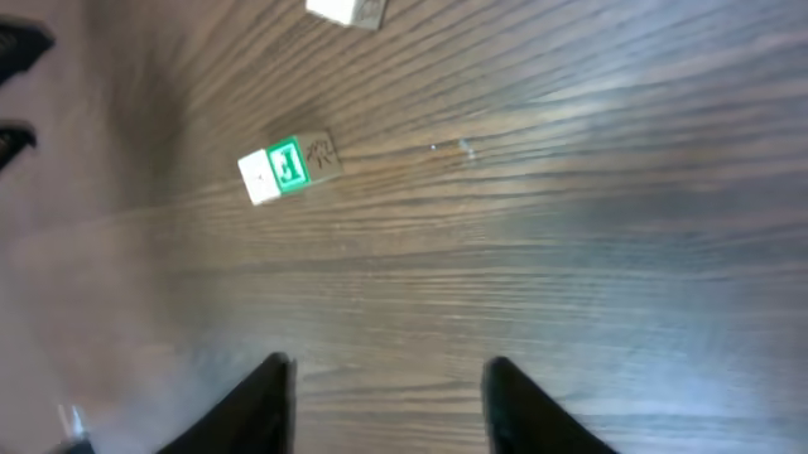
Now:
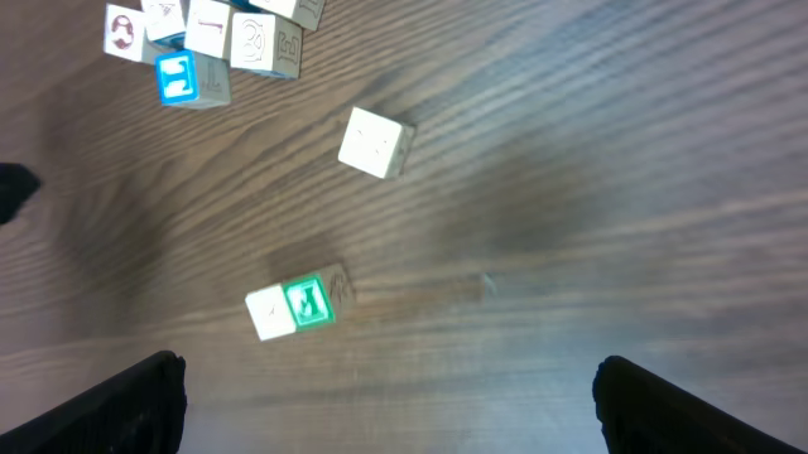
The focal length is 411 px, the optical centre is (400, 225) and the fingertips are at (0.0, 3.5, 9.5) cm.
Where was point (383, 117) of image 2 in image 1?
out of view
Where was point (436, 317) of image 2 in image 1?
[416, 185]
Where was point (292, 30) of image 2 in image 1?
out of view
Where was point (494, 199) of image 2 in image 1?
[474, 53]
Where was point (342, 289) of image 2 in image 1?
[325, 156]
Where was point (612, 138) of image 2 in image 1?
out of view
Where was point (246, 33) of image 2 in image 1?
out of view
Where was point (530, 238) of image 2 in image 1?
[510, 98]
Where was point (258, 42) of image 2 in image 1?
out of view
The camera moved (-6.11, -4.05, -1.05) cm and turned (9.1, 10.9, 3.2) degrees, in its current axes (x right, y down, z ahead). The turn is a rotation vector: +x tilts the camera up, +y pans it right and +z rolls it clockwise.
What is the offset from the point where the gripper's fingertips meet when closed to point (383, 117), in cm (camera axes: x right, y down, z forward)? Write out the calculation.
Match in image 1: out of view, so can't triangulate
Estimated depth: about 21.7 cm
Right of the camera = (x - centre x) * depth / focal length = (383 - 400) * 21.7 / 411 = -0.9 cm
Down from the camera = (y - centre y) * depth / focal length = (117 - 225) * 21.7 / 411 = -5.7 cm
From the fingertips = (right, down, depth) - fingertips = (-0.9, -5.7, 21.7) - (0.0, 3.5, 9.5) = (-0.9, -9.2, 12.2) cm
If I closed now, would that point be between the fingertips? no
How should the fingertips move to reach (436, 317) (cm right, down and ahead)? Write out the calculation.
Match in image 1: (416, 185)
Lens distortion: small
Without the rotation = (416, 185) rotated by (-9.1, -10.9, -3.2) degrees = (337, 252)
Parallax in x = 337 - 436 = -99 px
Pixels from centre = 337 - 400 = -63 px
Depth = (focal length * move right - pixels from centre * move ahead) / parallax = (411 * (-6.11) - (-63) * (-1.05)) / (-99) = (-2511.21 - 66.15) / (-99) = -2577.36 / (-99) = 26.0 cm
Right of the camera = (x - centre x) * depth / focal length = (436 - 400) * 26.0 / 411 = 2.3 cm
Down from the camera = (y - centre y) * depth / focal length = (317 - 225) * 26.0 / 411 = 5.8 cm
From the fingertips = (right, down, depth) - fingertips = (2.3, 5.8, 26.0) - (0.0, 3.5, 9.5) = (2.3, 2.3, 16.5) cm
If I closed now, would that point be between the fingertips? no
